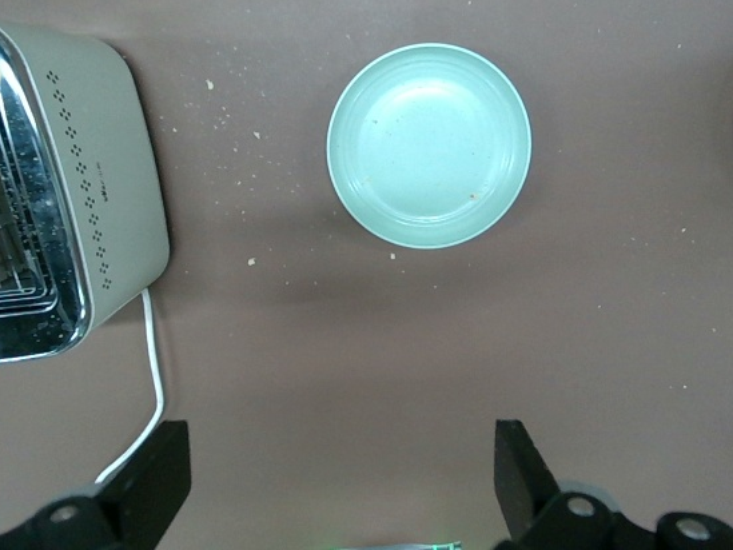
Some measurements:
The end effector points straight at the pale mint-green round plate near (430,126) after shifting 6.3 cm to the right and 13.9 cm up.
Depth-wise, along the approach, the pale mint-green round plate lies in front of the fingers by 36.5 cm.
